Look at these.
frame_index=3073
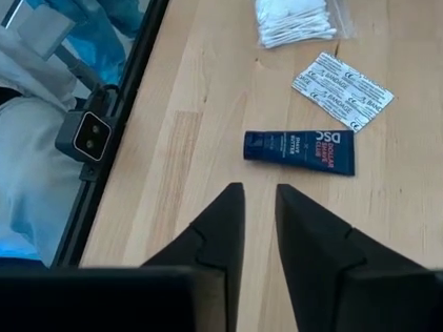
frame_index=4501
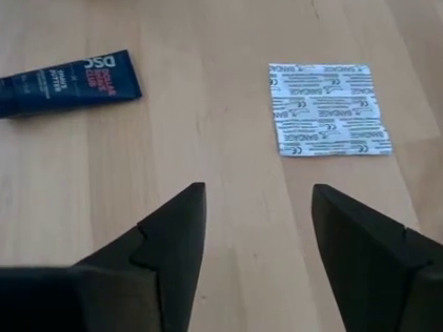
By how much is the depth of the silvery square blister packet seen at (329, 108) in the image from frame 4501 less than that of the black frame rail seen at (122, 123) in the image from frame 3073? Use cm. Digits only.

13

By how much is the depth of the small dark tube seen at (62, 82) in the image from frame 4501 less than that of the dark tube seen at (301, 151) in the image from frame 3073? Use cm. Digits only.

7

